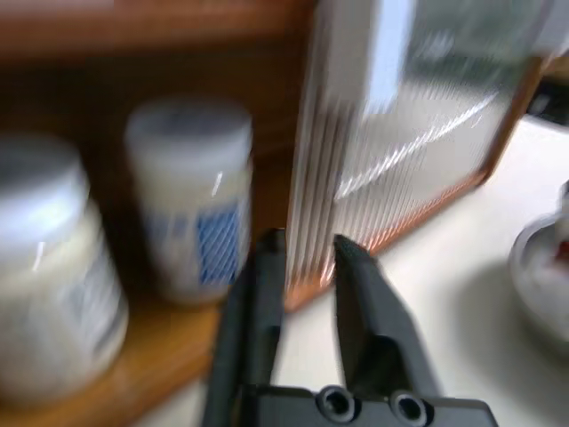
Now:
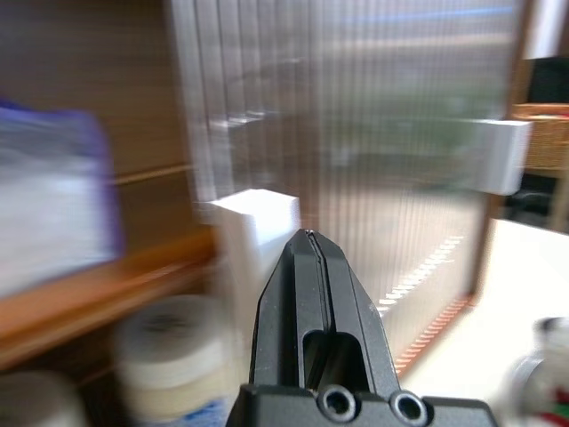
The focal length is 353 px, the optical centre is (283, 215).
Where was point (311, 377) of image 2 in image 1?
on the gripper
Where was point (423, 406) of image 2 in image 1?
on the gripper
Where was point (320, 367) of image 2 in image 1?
on the gripper
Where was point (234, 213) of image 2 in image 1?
out of view
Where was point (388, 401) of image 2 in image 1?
on the gripper
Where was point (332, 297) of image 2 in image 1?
on the gripper
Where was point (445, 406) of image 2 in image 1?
on the gripper
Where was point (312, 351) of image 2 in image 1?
on the gripper
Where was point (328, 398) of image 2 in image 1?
on the gripper
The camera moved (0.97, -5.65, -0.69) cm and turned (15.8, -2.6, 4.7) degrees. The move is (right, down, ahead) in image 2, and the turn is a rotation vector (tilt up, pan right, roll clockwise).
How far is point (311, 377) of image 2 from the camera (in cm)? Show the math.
Same point in image 1: it moves with the camera, so can't triangulate
Depth ≈ 7.2 cm
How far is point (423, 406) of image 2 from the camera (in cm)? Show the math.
Same point in image 1: it moves with the camera, so can't triangulate
Depth ≈ 5.9 cm
